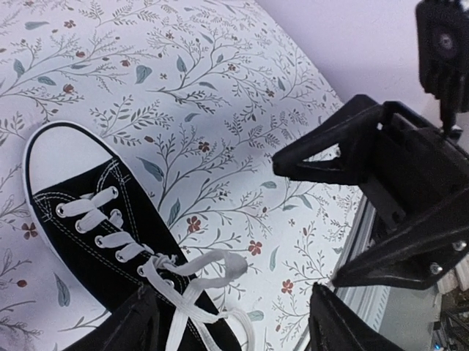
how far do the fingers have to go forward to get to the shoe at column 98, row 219 5.3cm.
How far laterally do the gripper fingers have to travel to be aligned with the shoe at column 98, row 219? Left 8.6cm.
